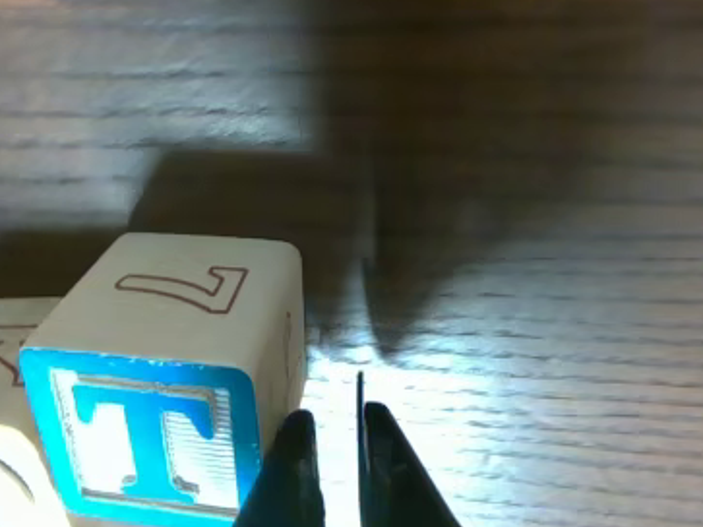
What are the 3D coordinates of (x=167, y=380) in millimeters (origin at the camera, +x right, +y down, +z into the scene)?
(-22, 14, 76)

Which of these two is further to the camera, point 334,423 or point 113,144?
point 334,423

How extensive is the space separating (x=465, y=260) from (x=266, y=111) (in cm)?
3.7

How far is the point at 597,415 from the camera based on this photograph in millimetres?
107

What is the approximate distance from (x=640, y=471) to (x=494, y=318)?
0.041m

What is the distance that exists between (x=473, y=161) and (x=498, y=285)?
21 millimetres

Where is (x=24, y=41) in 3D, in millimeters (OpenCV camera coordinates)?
(-47, -32, 86)

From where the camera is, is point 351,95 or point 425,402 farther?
point 425,402

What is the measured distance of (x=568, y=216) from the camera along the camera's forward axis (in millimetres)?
90

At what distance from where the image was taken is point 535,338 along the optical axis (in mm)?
101

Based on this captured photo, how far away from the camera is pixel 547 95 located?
82 mm

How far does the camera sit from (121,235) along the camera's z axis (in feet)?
0.328

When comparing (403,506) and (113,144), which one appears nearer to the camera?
(403,506)

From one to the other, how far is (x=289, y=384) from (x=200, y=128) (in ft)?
0.130

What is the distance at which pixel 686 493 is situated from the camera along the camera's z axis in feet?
0.371

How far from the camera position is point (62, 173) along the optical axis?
0.313 feet

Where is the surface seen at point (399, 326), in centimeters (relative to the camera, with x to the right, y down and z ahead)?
(0.8, 1.0, 10.3)

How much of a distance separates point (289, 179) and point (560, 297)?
4.4cm

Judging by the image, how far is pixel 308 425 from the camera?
0.088 meters

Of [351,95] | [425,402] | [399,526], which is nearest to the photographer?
[399,526]

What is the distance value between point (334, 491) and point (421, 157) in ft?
0.230

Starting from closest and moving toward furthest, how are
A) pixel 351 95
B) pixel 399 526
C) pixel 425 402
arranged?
1. pixel 399 526
2. pixel 351 95
3. pixel 425 402

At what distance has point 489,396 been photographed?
0.108 meters
